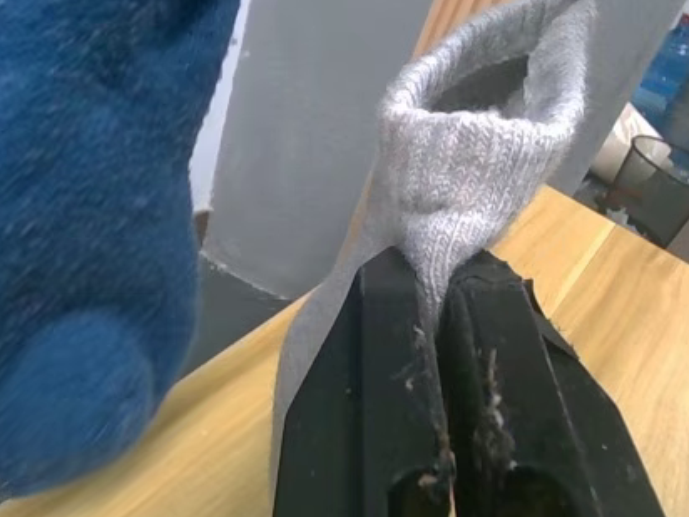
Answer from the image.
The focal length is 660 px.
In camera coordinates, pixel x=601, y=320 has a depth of 36.7 cm.
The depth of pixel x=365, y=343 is 6.9 cm.
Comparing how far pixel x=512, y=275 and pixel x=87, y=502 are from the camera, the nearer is pixel x=512, y=275.
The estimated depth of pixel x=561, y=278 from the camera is 39.0 cm.
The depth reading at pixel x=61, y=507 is 20.6 cm.
